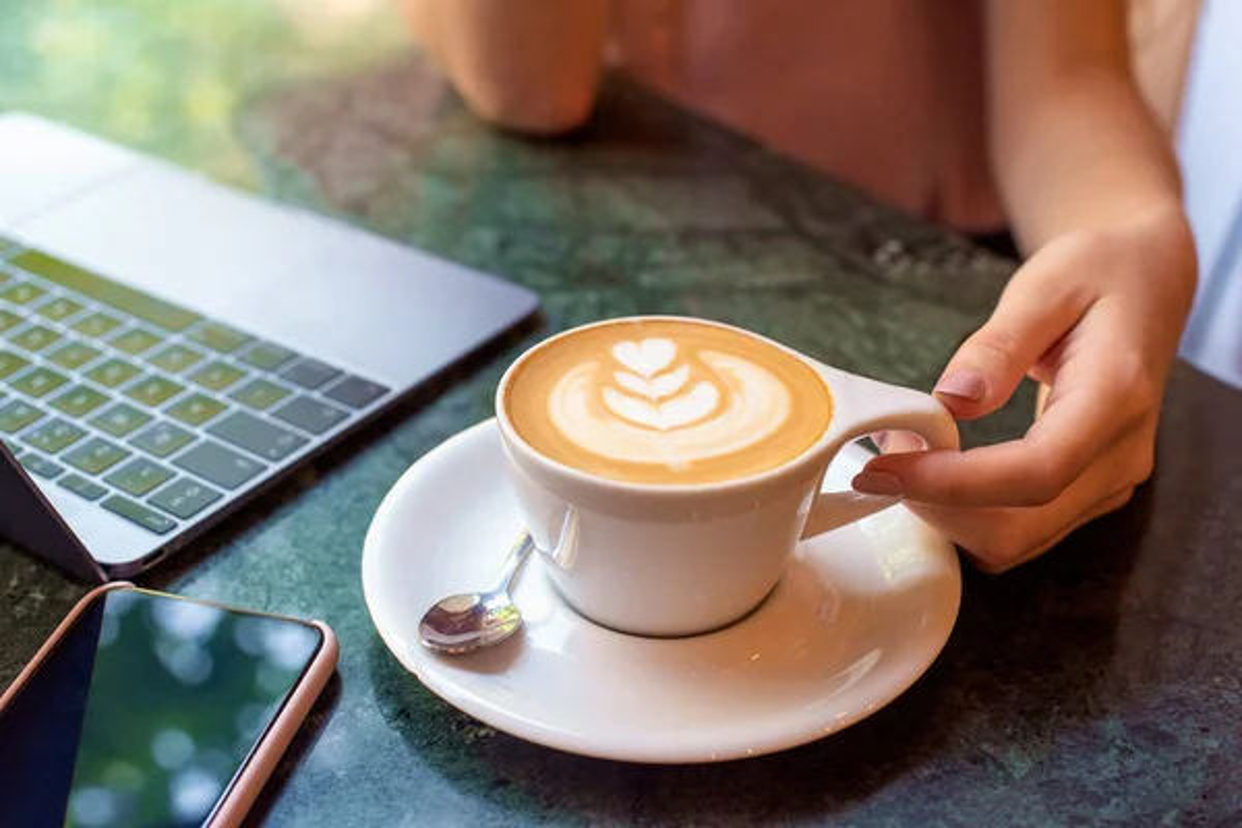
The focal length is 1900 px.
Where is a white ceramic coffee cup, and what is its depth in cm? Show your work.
Position in the image: (700, 524)
Opposite edges: (547, 557), (957, 437)
Size in pixels = sqrt((957 - 547)**2 + (557 - 437)**2) = 427 px
True size ~ 10.4 cm
Depth = focal length * true size / size in pixels = 1900 * 10.4 / 427 = 46.3 cm
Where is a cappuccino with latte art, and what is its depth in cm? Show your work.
Position in the image: (665, 404)
Opposite edges: (508, 396), (831, 408)
Size in pixels = sqrt((831 - 508)**2 + (408 - 396)**2) = 323 px
True size ~ 8.2 cm
Depth = focal length * true size / size in pixels = 1900 * 8.2 / 323 = 48.2 cm
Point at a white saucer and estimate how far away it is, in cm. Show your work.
Position in the image: (644, 682)
Opposite edges: (367, 595), (934, 657)
Size in pixels = sqrt((934 - 367)**2 + (657 - 595)**2) = 570 px
True size ~ 14.2 cm
Depth = focal length * true size / size in pixels = 1900 * 14.2 / 570 = 47.3 cm
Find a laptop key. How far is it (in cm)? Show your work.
Position in the image: (257, 435)
Opposite edges: (214, 425), (299, 448)
Size in pixels = sqrt((299 - 214)**2 + (448 - 425)**2) = 88 px
True size ~ 2.6 cm
Depth = focal length * true size / size in pixels = 1900 * 2.6 / 88 = 56.1 cm
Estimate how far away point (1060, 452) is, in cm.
49.9
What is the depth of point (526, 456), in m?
0.456
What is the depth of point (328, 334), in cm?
60.9
